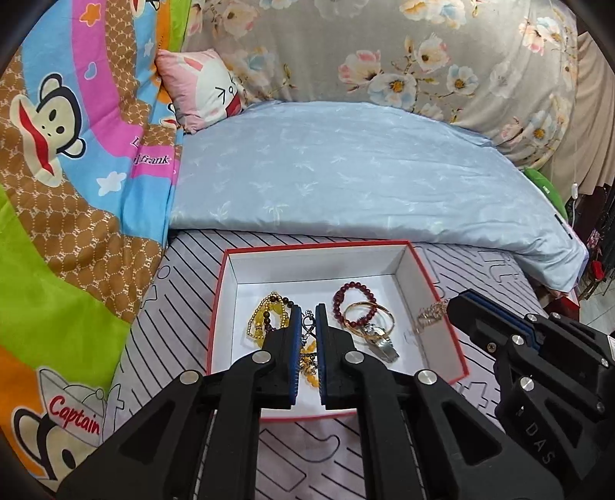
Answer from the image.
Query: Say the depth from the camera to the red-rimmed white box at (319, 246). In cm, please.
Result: About 27.4 centimeters.
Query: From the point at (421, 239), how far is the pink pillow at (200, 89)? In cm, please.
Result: Around 79.4 centimeters.
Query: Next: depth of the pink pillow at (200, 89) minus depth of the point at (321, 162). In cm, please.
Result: About 10.9 centimeters.
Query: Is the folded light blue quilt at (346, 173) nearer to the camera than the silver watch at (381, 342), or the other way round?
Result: Should be the silver watch.
